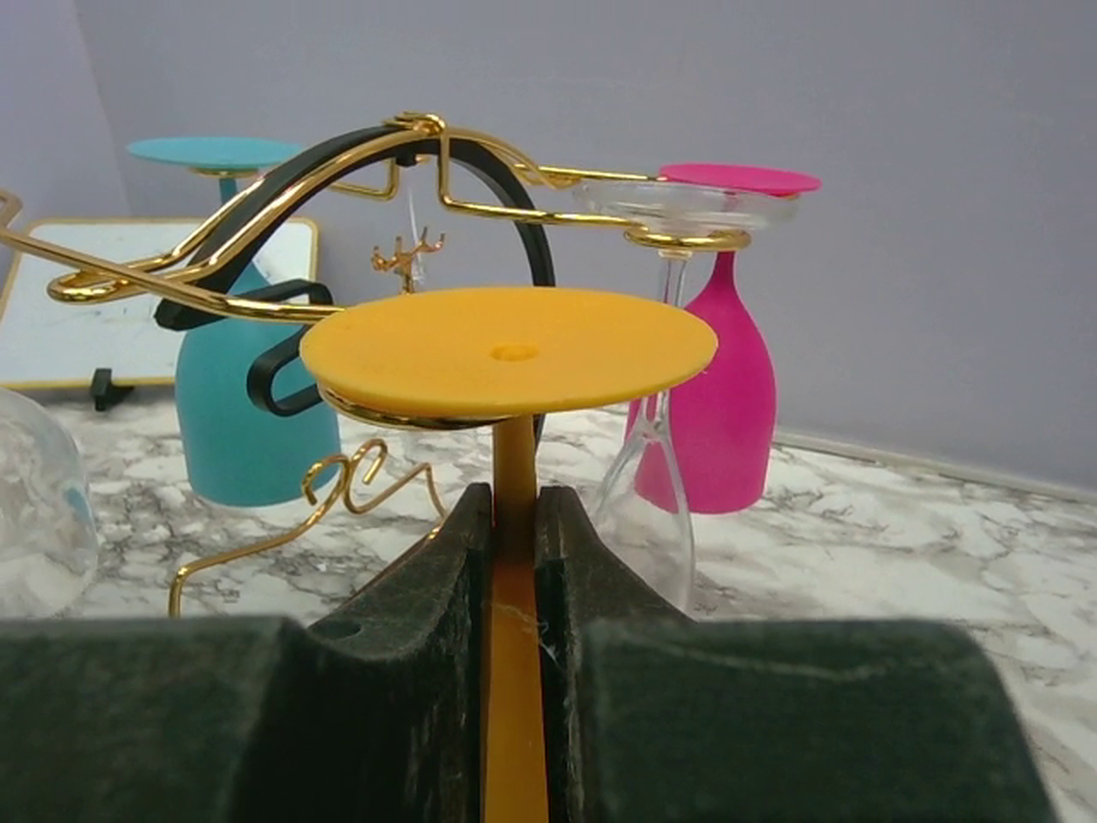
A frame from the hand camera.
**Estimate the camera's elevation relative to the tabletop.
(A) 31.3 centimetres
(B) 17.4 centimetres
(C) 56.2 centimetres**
A

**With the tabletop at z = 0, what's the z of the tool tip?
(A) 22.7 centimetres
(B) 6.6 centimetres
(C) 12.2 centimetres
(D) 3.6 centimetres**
A

